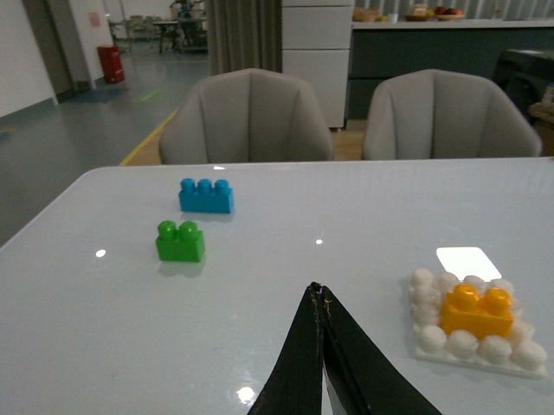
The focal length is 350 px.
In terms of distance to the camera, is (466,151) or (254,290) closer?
(254,290)

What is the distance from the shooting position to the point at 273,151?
103.1 centimetres

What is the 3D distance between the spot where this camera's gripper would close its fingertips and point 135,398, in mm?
328

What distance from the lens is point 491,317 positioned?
0.360 m

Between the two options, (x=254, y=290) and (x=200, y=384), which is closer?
(x=200, y=384)

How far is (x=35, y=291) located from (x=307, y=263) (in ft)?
1.280

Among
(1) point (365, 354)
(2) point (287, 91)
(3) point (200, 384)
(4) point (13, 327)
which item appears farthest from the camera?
(2) point (287, 91)

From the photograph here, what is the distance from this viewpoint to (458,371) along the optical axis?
13.94 inches

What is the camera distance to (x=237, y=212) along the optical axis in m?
0.655

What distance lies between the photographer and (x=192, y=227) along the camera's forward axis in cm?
50.5

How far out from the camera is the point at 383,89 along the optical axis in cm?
99.5

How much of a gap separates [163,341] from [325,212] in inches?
14.54

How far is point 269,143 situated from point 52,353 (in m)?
0.770

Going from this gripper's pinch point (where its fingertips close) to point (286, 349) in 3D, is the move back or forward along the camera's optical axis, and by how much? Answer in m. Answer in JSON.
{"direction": "back", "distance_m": 0.028}

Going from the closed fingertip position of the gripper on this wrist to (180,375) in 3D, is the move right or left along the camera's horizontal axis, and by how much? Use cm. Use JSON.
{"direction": "left", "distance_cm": 11.0}

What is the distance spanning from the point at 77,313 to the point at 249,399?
0.857ft

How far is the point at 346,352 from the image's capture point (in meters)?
0.072

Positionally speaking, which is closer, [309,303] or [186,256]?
[309,303]

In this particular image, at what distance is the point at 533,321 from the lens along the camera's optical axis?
1.332 ft

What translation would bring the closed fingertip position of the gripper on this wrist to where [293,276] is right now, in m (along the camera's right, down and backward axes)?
(0.016, 0.070, -0.394)

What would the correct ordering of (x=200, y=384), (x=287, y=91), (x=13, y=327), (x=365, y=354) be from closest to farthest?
(x=365, y=354), (x=200, y=384), (x=13, y=327), (x=287, y=91)

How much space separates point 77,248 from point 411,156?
0.879m

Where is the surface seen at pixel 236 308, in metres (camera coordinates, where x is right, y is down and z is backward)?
(-0.051, 0.123, -0.443)

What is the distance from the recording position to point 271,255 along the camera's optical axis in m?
0.538

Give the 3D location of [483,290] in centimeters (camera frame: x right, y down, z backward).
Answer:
(25.8, 9.7, -42.8)

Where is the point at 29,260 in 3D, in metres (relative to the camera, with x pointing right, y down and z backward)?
(-0.393, 0.077, -0.545)

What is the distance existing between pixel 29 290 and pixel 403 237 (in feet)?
1.881
